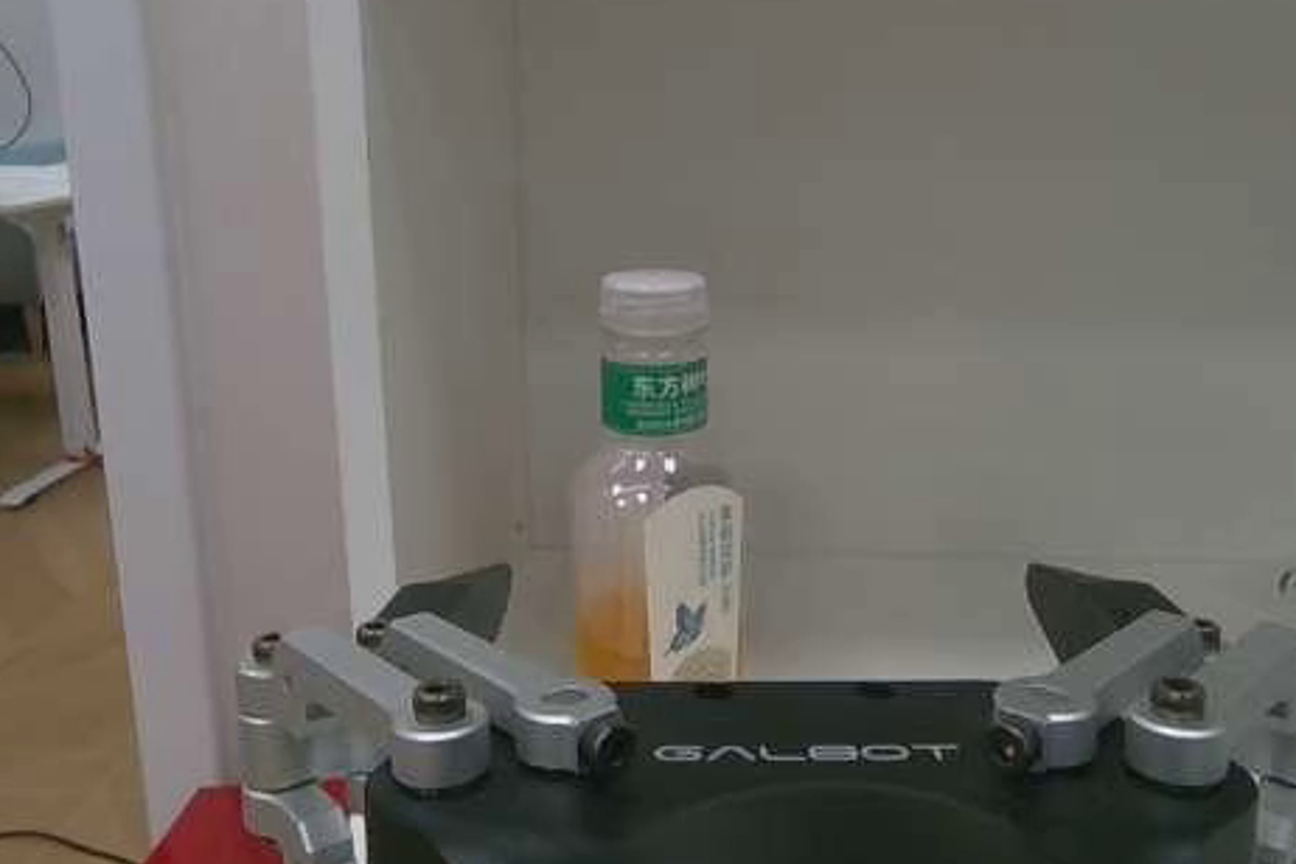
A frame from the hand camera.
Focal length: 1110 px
(1) Tell me how wide the green label at column 649, row 399 is. Round it. Write numbers in words.
Solution: One inch.
(2) What depth does the camera see the green label at column 649, row 399 at? Round it. Write numbers in words.
Solution: Sixteen inches.
